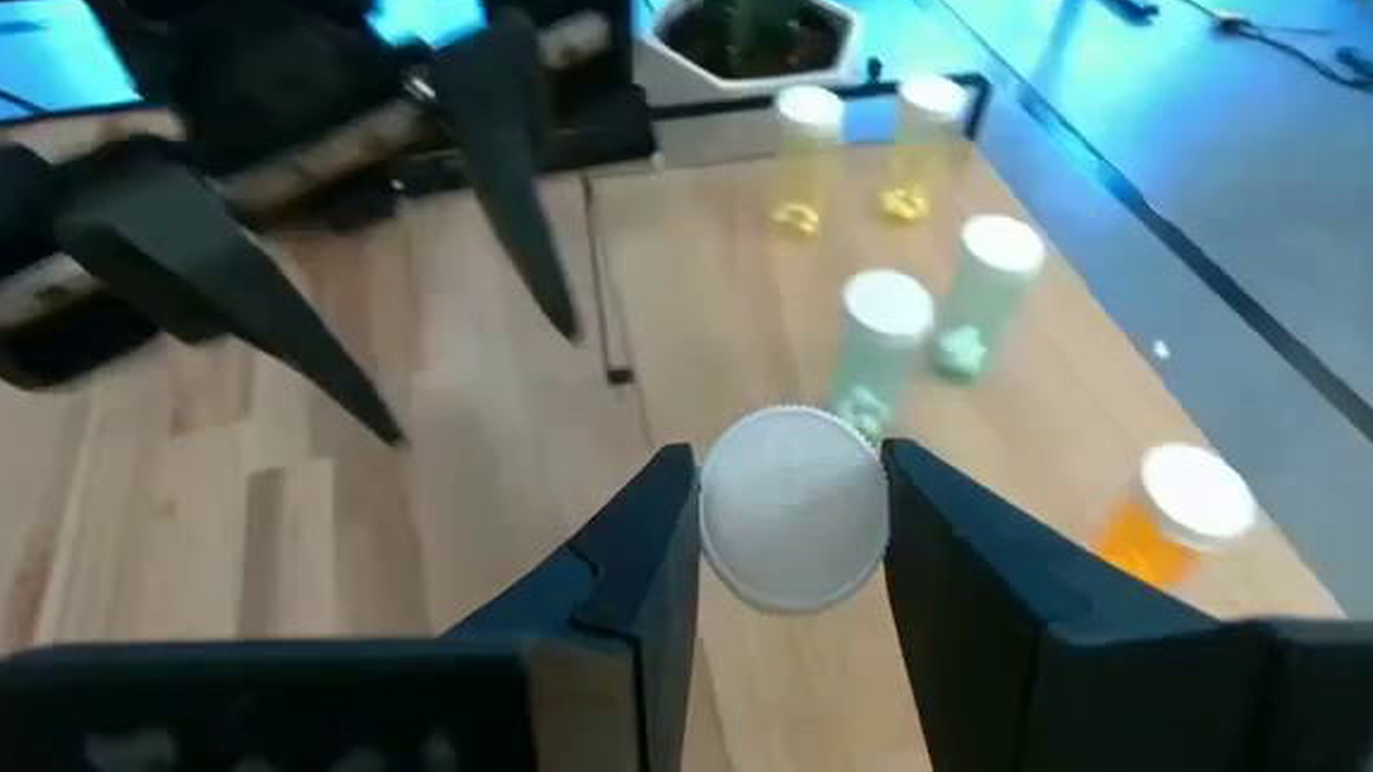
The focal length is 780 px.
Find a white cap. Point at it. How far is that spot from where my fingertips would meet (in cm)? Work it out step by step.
Where the fingertips would meet: at (795, 474), depth ≈ 10.9 cm
White cap: at (790, 476), depth ≈ 10.0 cm
Ahead = object depth − fingertip depth = 10.0 − 10.9 = -0.9 cm
Right of the fingertips ≈ -0.1 cm
Down from the fingertips ≈ -0.1 cm
Straight-line distance = √(ahead² + right² + down²) = √((-0.9)² + (-0.1)² + (-0.1)²) = 0.9 cm
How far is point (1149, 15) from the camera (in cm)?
267.2
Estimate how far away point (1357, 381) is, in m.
1.61
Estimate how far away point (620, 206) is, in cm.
35.4
